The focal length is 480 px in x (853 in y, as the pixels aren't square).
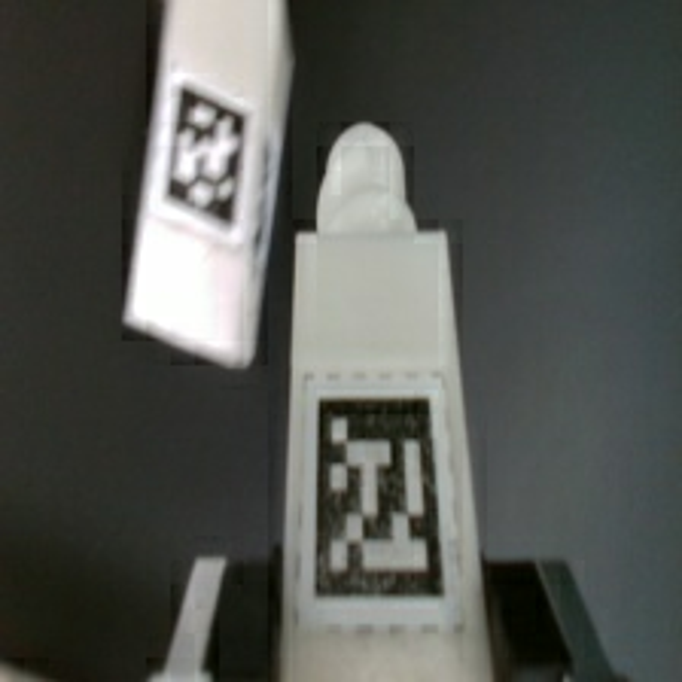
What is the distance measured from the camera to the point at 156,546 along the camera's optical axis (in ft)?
0.534

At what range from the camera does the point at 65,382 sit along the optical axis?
162mm

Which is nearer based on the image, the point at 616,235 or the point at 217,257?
the point at 217,257

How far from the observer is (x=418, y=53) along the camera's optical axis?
17.0cm

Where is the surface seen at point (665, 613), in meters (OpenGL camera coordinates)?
(0.114, -0.056, -0.172)

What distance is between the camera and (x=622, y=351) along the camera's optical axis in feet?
0.565

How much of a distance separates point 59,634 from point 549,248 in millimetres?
184

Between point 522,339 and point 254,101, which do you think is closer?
point 254,101

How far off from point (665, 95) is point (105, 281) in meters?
0.201

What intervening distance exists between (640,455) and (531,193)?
0.215ft

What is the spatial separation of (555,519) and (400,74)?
10.4cm

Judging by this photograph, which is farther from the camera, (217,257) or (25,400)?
(25,400)

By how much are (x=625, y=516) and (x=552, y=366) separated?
0.040 meters

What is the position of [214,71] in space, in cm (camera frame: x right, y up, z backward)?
(-3.7, 4.2, -13.8)

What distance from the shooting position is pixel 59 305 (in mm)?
162

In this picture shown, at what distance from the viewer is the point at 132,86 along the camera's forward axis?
164mm

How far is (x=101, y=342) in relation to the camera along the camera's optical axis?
162 millimetres

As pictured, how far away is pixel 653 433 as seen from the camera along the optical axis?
17.2cm

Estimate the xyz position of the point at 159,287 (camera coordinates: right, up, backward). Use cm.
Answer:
(-5.2, 0.8, -13.5)

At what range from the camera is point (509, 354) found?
0.558ft

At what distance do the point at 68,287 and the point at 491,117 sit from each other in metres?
0.149
